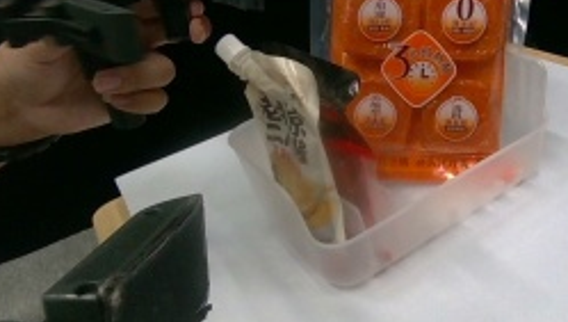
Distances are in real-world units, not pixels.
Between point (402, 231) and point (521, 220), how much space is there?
101 millimetres

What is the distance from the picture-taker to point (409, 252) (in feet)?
1.180

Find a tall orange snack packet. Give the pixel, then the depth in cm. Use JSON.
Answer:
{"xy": [418, 55], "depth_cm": 40.5}

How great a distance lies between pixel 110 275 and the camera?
0.215 ft

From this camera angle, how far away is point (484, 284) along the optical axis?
0.320 m

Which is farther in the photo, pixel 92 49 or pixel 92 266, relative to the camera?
pixel 92 49

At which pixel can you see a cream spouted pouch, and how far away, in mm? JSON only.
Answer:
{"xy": [290, 135], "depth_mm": 329}

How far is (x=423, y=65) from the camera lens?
40.5cm

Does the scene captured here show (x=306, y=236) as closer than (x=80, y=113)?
Yes

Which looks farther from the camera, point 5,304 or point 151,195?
point 5,304

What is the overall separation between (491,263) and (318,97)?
0.170 m

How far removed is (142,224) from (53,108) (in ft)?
1.051

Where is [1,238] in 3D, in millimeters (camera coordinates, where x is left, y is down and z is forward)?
(768, 217, 1445)

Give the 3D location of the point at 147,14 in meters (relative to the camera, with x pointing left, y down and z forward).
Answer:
(0.087, -0.094, 0.344)

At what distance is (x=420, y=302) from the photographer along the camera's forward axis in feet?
1.060

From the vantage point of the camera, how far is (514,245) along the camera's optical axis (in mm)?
342

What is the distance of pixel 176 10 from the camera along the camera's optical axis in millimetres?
334

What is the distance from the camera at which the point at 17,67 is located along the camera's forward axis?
0.344 meters

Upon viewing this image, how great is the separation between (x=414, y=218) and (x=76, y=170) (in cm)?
125.2
